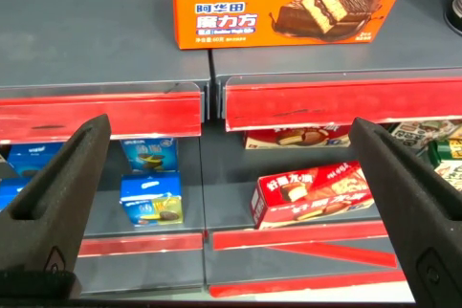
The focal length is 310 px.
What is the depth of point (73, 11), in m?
0.31
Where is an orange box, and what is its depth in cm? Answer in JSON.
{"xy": [248, 5], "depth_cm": 25.0}
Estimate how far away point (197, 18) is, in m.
0.26
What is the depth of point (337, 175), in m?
0.54
